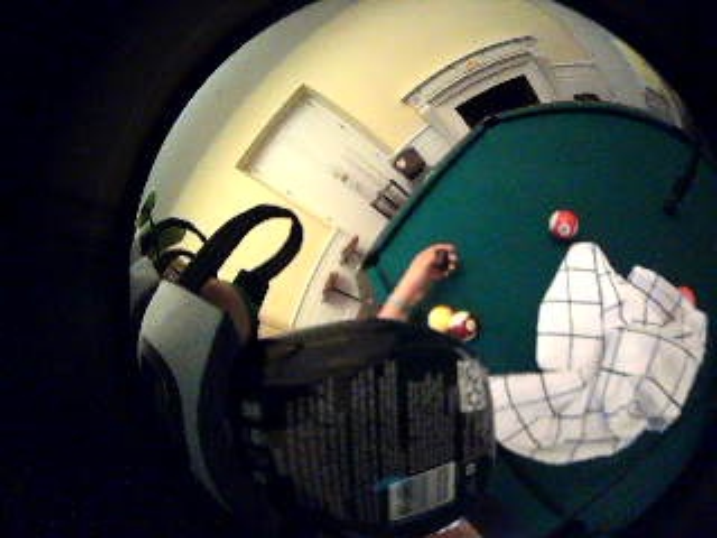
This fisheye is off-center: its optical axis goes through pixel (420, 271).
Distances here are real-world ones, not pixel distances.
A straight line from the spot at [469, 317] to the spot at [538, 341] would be 14.2 centimetres long.
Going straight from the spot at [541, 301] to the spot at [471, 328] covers 13.4 centimetres.
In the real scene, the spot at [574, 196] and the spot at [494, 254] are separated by 24.0 centimetres, point to point.
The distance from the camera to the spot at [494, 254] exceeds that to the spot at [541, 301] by 12.1 centimetres.
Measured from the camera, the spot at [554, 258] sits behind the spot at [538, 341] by 4.3 centimetres.
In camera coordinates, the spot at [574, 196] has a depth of 28.5 centimetres.
